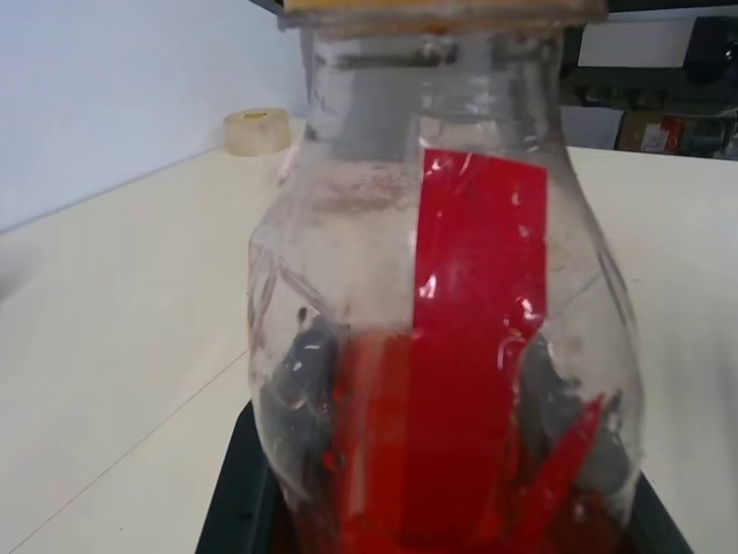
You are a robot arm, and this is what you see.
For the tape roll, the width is 0.102 m.
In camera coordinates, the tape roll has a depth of 0.686 m.
